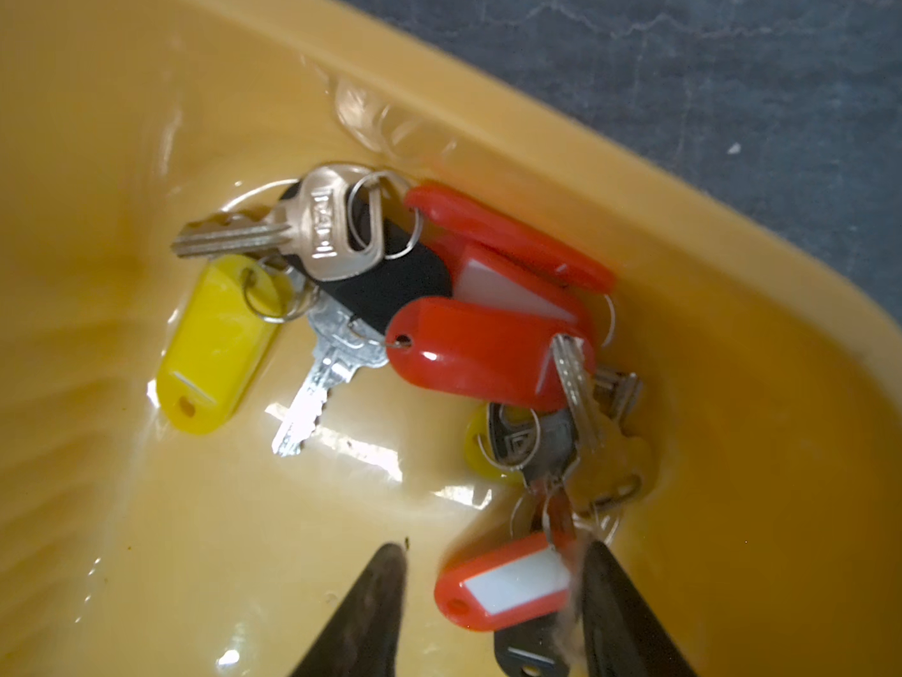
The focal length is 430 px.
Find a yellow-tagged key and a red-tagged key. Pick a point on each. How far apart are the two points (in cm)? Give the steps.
Yellow-tagged key: at (218, 347), depth ≈ 10.4 cm
Red-tagged key: at (469, 349), depth ≈ 9.4 cm
Offset across the image ≈ 6.1 cm
Depth offset = 10.4 - 9.4 = 1.0 cm
Total distance = sqrt(offset across the image^2 + depth offset^2) = sqrt(6.1^2 + 1.0^2) = 6.2 cm
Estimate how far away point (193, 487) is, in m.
0.119
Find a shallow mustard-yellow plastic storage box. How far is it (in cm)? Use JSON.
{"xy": [39, 520], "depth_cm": 11.0}
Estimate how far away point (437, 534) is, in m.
0.121
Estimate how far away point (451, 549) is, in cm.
12.1
